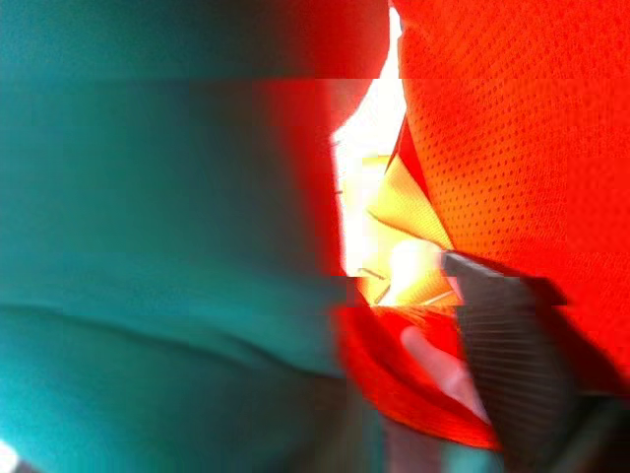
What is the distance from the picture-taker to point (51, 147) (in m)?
0.061

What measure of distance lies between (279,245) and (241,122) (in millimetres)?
19

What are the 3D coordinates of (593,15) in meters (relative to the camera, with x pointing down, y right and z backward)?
(-0.036, 0.046, -0.062)

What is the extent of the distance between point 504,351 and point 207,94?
0.070 metres

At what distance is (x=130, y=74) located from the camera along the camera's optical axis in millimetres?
55

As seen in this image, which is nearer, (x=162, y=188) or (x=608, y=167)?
(x=162, y=188)

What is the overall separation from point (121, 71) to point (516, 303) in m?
0.079

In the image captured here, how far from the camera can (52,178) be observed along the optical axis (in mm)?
61

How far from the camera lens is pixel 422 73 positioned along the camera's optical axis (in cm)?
11.5

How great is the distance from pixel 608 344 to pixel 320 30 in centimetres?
9.1

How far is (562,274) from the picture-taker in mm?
97

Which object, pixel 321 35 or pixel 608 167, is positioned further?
pixel 608 167

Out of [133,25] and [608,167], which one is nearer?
[133,25]

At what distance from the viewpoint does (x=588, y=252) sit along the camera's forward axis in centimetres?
8.6

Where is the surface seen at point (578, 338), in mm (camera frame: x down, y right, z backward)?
(16, 43, -61)

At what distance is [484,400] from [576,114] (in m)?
0.058

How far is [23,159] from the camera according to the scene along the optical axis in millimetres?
58

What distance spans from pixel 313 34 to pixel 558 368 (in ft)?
0.205

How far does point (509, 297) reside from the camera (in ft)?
0.254

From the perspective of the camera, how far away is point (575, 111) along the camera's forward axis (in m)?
0.071

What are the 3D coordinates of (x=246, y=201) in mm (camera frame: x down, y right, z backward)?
(-5, -9, -56)
